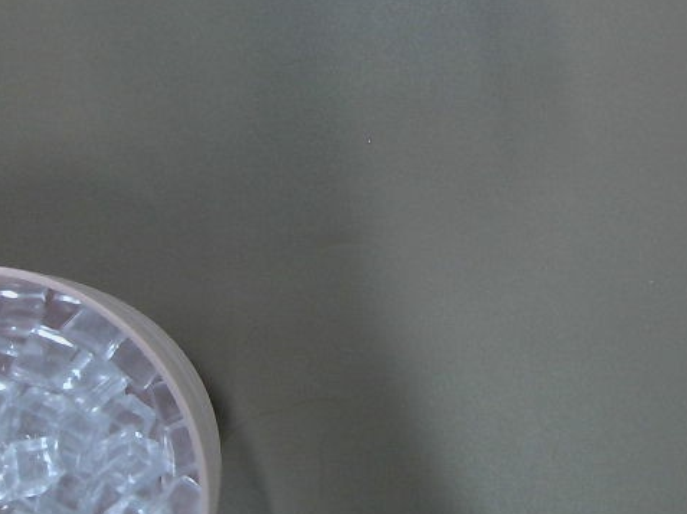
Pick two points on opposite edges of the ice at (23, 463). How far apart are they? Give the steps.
Actual span ≈ 2.7 cm
Opposite edges: (18, 441), (30, 495)
Apparent span = √((30 - 18)² + (495 - 441)²) = 55 px
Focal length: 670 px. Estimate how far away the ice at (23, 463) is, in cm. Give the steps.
Depth = focal length · actual span / apparent span = 670 · 2.7 / 55 = 32.9 cm
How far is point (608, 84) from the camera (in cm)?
36.6
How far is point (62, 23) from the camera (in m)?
0.372
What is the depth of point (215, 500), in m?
0.307
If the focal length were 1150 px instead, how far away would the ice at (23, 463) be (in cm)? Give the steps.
Depth = focal length · actual span / apparent span = 1150 · 2.7 / 55 = 56.5 cm
